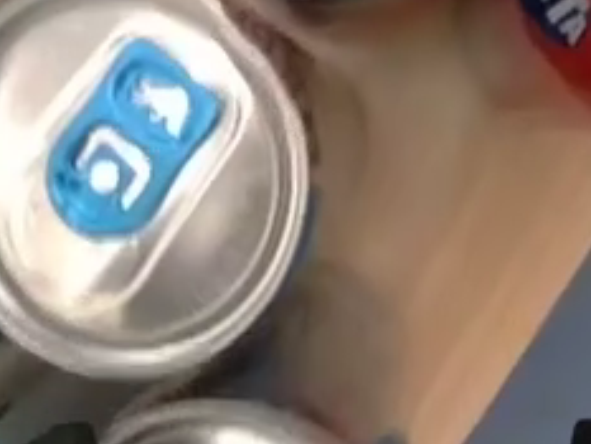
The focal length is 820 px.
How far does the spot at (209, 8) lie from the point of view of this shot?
I'd estimate 10 centimeters.

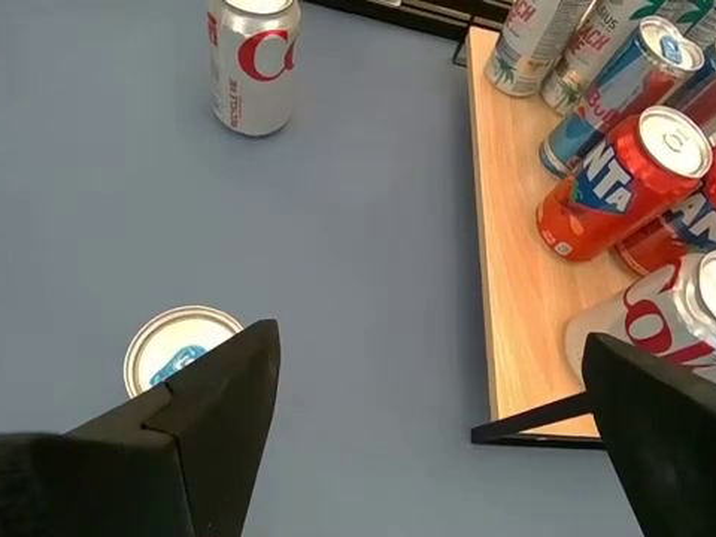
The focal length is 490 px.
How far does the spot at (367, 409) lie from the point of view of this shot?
I'd estimate 34 centimeters.

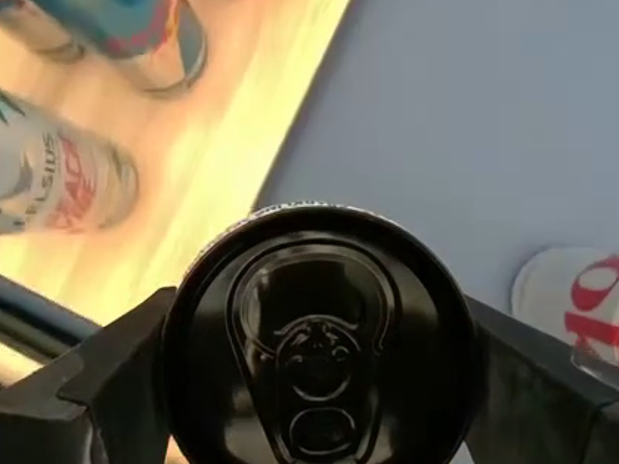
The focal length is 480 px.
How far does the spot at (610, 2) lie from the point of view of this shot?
I'd estimate 33 centimeters.

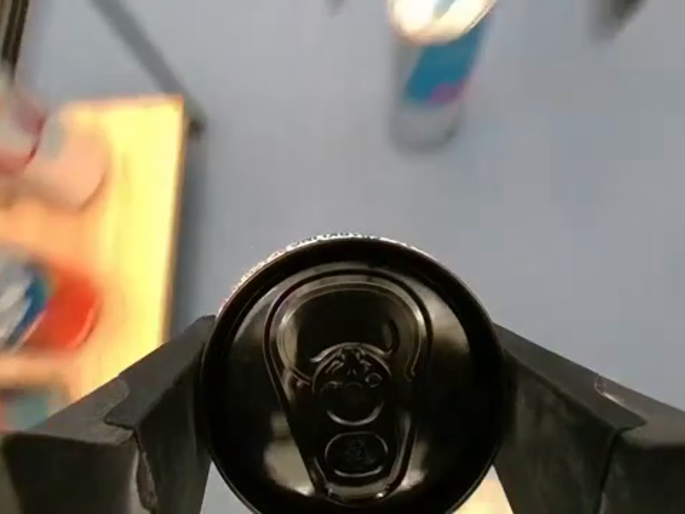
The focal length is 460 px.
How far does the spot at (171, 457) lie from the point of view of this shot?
I'd estimate 7 centimeters.

